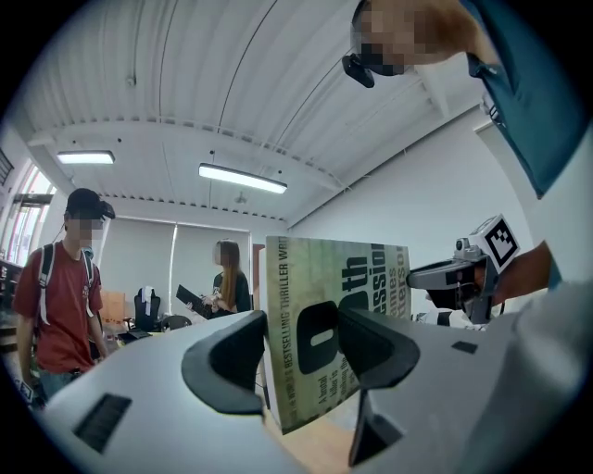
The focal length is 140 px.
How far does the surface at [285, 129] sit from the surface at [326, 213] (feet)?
Approx. 5.6ft.

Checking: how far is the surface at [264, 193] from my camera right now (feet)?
Approx. 8.4ft.

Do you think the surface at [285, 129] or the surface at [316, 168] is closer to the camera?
The surface at [285, 129].

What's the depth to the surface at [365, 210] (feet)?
Approx. 6.6ft.

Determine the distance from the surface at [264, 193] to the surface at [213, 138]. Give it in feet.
Approx. 4.6ft.

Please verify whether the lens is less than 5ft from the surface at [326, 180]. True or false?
False.

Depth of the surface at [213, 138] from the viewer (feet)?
Approx. 4.0ft.

